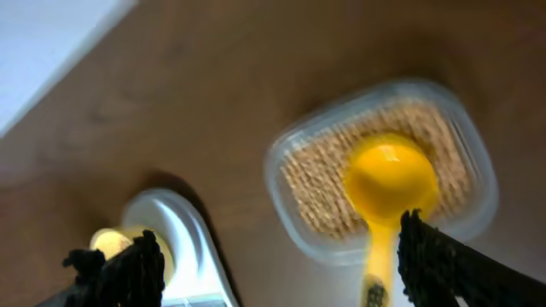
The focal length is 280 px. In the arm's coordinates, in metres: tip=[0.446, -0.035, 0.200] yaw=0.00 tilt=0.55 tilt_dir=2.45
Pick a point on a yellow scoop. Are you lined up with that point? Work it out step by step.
Yellow scoop: at (391, 184)
Spot straight below the gripper: (348, 179)
Offset right in the image ≈ 0.033 m
Offset up in the image ≈ -0.001 m
Image right, in the arm's axes = (cos(yaw), sin(yaw)) = (cos(0.00), sin(0.00)) = (1.000, 0.000)
Image up, in the arm's axes = (-sin(yaw), cos(yaw)) = (0.000, 1.000)
Move = offset right · image right + offset up · image up = 0.033 · (1.000, 0.000) + (-0.001) · (0.000, 1.000) = (0.033, -0.001) m
New position = tip + move = (0.446, -0.035) + (0.033, -0.001) = (0.479, -0.036) m
Distance to move = √(0.033² + (-0.001)²) = 0.033 m
Lined up (within 0.02 m)? 0.033 ≥ 0.02, so no
